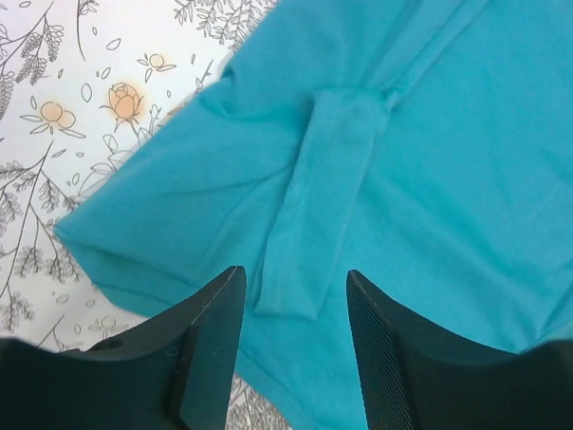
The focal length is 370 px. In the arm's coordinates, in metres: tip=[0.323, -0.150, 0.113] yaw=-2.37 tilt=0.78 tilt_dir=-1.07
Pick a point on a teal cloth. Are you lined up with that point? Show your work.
Teal cloth: pixel (412, 142)
Where the gripper would land if it went straight down: (257, 241)
Gap right in the picture ≈ 0.107 m
Gap up in the picture ≈ 0.064 m
Picture right, in the arm's axes = (cos(yaw), sin(yaw)) = (cos(-2.37), sin(-2.37)) = (-0.717, -0.697)
Picture up, in the arm's axes = (-sin(yaw), cos(yaw)) = (0.697, -0.717)
Move = gap right × picture right + gap up × picture up = 0.107 × (-0.717, -0.697) + 0.064 × (0.697, -0.717) = (-0.032, -0.120) m
New position = tip + move = (0.323, -0.150) + (-0.032, -0.120) = (0.291, -0.270) m
Length of the move = √((-0.032)² + (-0.120)²) = 0.124 m
Lined up (within 0.02 m)? 0.124 ≥ 0.02, so no
